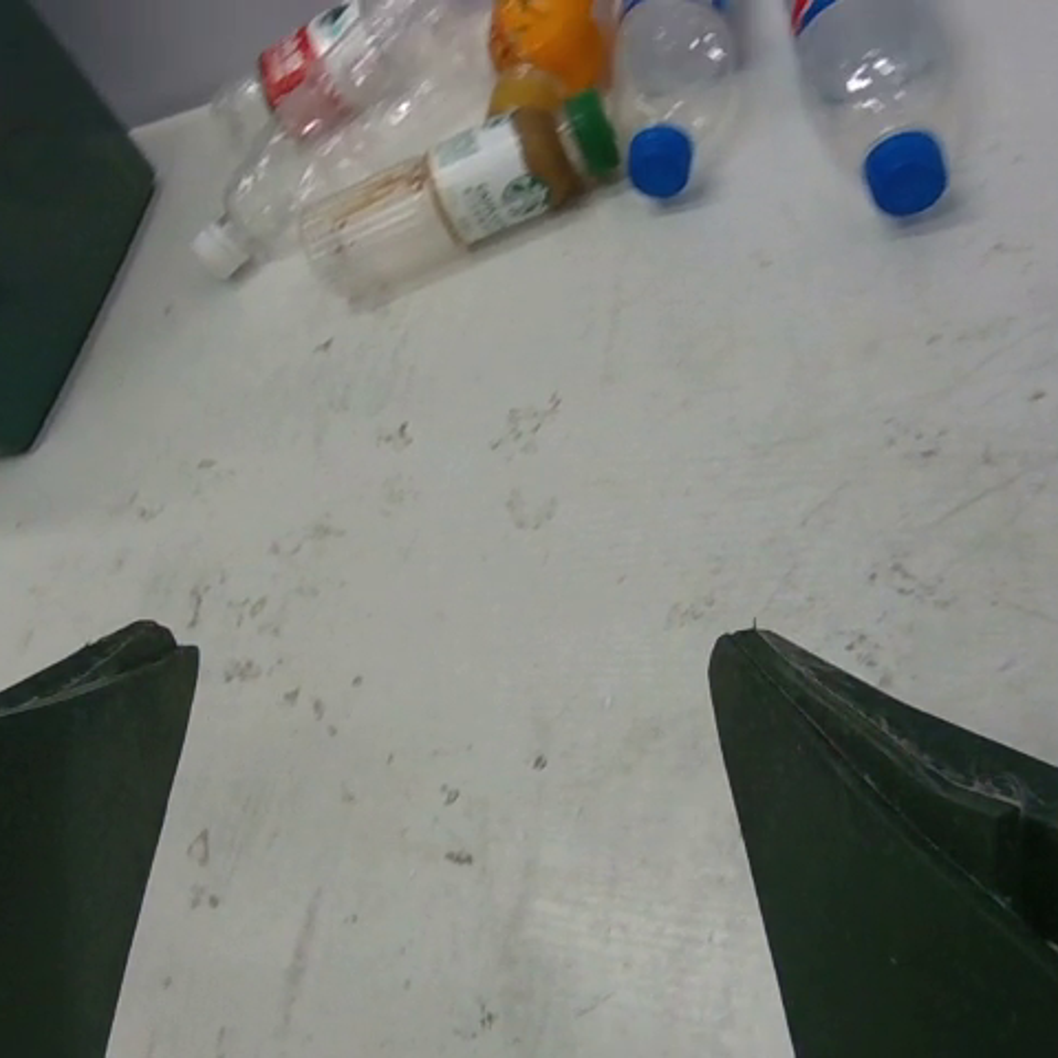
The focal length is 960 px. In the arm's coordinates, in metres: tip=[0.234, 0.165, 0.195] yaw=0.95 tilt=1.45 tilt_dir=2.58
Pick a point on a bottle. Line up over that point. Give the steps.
Bottle: at (867, 104)
Where the gripper would land: (731, 891)
Error right in the picture ≈ 0.108 m
Error up in the picture ≈ 0.297 m
Picture right, in the arm's axes = (cos(yaw), sin(yaw)) = (cos(0.95), sin(0.95)) = (0.582, 0.813)
Picture up, in the arm's axes = (-sin(yaw), cos(yaw)) = (-0.813, 0.582)
Move = error right × picture right + error up × picture up = 0.108 × (0.582, 0.813) + 0.297 × (-0.813, 0.582) = (-0.179, 0.261) m
New position = tip + move = (0.234, 0.165) + (-0.179, 0.261) = (0.055, 0.426) m
Distance to move = √((-0.179)² + 0.261²) = 0.316 m
Lined up before moving (within 0.02 m)? 0.316 ≥ 0.02, so no
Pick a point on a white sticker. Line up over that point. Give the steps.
White sticker: at (490, 192)
Where the gripper would land: (731, 891)
Error right in the picture ≈ -0.064 m
Error up in the picture ≈ 0.332 m
Picture right, in the arm's axes = (cos(yaw), sin(yaw)) = (cos(0.95), sin(0.95)) = (0.582, 0.813)
Picture up, in the arm's axes = (-sin(yaw), cos(yaw)) = (-0.813, 0.582)
Move = error right × picture right + error up × picture up = -0.064 × (0.582, 0.813) + 0.332 × (-0.813, 0.582) = (-0.307, 0.141) m
New position = tip + move = (0.234, 0.165) + (-0.307, 0.141) = (-0.073, 0.306) m
Distance to move = √((-0.307)² + 0.141²) = 0.338 m
Lined up before moving (within 0.02 m)? 0.338 ≥ 0.02, so no
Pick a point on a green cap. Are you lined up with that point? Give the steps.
Green cap: at (587, 122)
Where the gripper would land: (731, 891)
Error right in the picture ≈ -0.010 m
Error up in the picture ≈ 0.349 m
Picture right, in the arm's axes = (cos(yaw), sin(yaw)) = (cos(0.95), sin(0.95)) = (0.582, 0.813)
Picture up, in the arm's axes = (-sin(yaw), cos(yaw)) = (-0.813, 0.582)
Move = error right × picture right + error up × picture up = -0.010 × (0.582, 0.813) + 0.349 × (-0.813, 0.582) = (-0.290, 0.195) m
New position = tip + move = (0.234, 0.165) + (-0.290, 0.195) = (-0.056, 0.360) m
Distance to move = √((-0.290)² + 0.195²) = 0.349 m
Lined up (within 0.02 m)? 0.349 ≥ 0.02, so no
